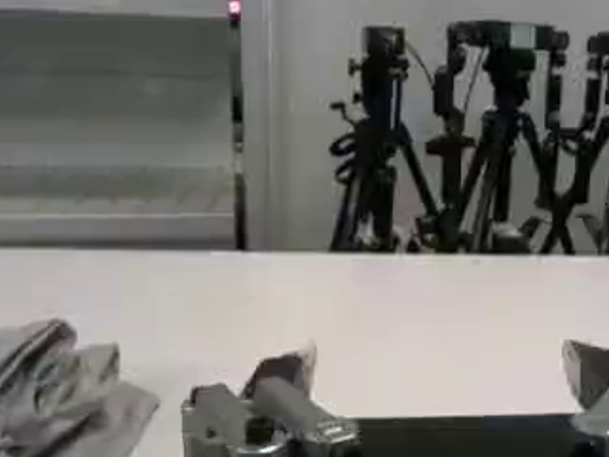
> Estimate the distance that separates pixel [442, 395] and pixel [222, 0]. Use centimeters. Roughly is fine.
About 85 centimeters, straight-line.
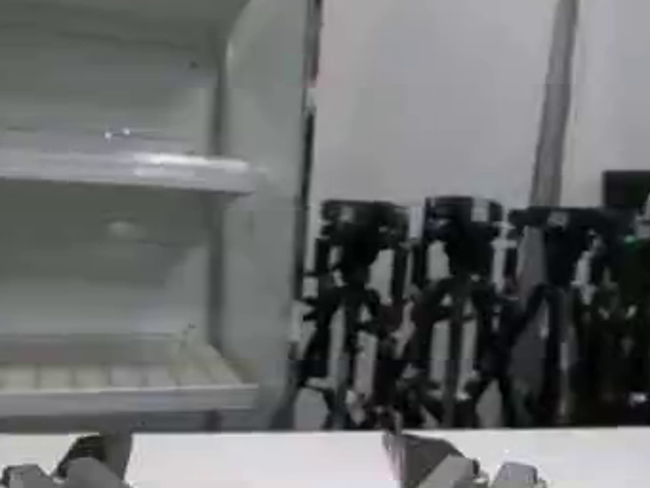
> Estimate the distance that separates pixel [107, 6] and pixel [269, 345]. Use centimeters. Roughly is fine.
About 76 centimeters, straight-line.
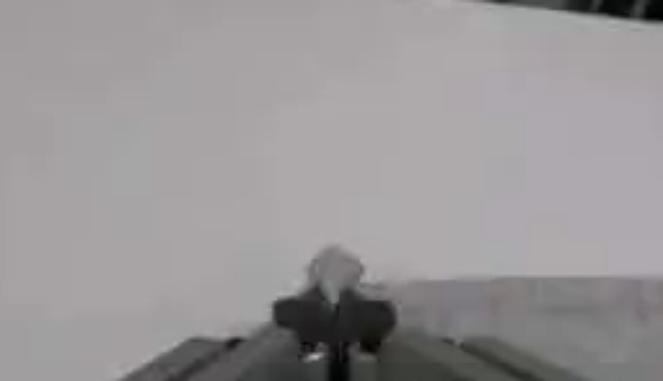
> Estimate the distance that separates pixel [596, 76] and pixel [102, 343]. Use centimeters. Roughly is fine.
About 28 centimeters, straight-line.
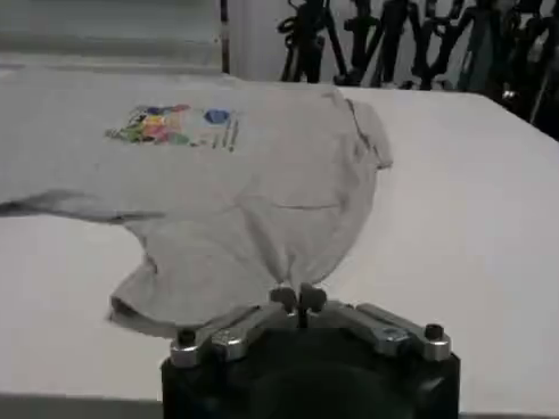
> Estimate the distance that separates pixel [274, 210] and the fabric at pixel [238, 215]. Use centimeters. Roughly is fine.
About 3 centimeters, straight-line.
